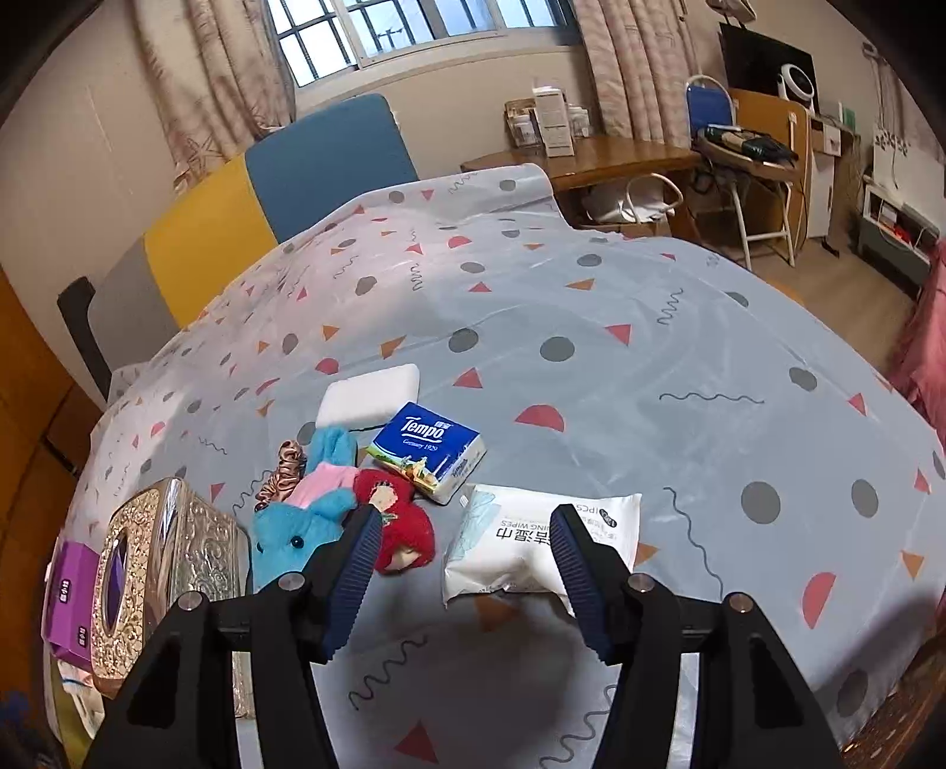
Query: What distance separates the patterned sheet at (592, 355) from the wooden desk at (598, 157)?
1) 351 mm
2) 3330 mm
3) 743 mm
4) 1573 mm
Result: 3
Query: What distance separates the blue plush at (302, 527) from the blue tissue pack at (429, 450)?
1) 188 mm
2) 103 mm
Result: 2
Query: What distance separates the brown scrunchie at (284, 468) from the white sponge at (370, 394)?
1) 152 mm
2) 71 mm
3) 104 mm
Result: 3
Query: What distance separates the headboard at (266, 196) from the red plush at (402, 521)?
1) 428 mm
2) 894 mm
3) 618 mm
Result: 2
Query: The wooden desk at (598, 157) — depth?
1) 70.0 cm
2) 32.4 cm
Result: 1
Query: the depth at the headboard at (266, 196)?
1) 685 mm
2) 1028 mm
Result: 1
